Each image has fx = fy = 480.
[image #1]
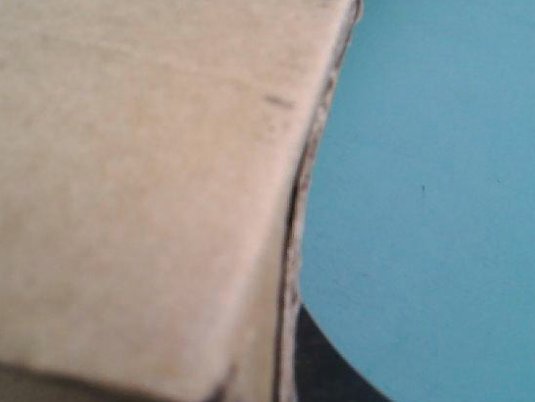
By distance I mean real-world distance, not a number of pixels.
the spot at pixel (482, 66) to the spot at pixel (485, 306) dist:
0.165m.
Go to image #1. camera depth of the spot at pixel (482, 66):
0.336m.
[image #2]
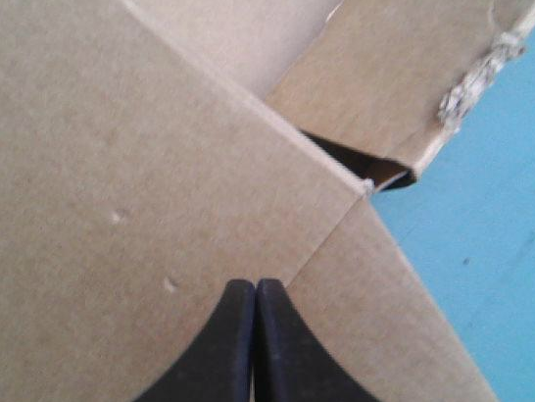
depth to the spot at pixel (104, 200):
0.163m.
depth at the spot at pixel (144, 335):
0.165m.
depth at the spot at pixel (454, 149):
0.280m.
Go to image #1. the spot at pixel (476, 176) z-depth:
0.300m.
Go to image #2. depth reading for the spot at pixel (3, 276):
0.163m.
